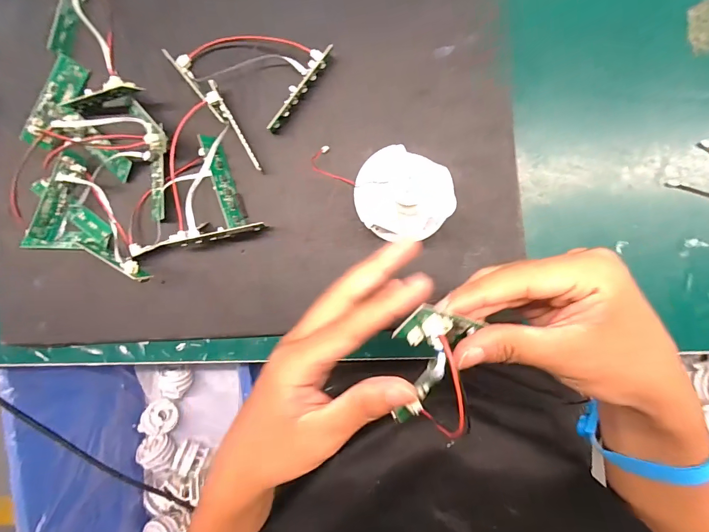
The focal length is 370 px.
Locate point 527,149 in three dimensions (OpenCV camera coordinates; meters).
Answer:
(0.146, -0.099, 0.312)

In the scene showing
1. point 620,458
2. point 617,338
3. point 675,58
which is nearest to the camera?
point 617,338

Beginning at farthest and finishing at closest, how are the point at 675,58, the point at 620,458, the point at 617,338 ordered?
the point at 675,58 > the point at 620,458 > the point at 617,338

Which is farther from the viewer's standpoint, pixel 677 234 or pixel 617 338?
pixel 677 234

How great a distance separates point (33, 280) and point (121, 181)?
5.17 inches

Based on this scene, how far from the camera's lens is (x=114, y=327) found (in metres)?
0.350

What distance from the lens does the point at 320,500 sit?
0.271m

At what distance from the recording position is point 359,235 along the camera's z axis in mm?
321

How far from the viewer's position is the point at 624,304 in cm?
18.2

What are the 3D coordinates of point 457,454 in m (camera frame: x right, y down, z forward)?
(0.085, 0.155, 0.304)

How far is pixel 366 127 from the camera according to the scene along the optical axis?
0.312 metres

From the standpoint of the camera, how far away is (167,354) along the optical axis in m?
0.358

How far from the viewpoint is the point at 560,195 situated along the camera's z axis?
1.021 ft

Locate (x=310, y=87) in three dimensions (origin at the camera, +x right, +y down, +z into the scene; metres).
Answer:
(-0.037, -0.150, 0.310)

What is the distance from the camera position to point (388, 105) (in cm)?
31.0

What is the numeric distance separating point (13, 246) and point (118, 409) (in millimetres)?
550

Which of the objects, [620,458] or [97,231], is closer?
[620,458]

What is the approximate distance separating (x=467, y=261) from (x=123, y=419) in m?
0.815

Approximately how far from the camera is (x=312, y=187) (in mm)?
319

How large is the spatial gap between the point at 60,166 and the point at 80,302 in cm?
12.6

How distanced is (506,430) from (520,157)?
9.32 inches

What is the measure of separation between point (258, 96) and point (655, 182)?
1.116 ft
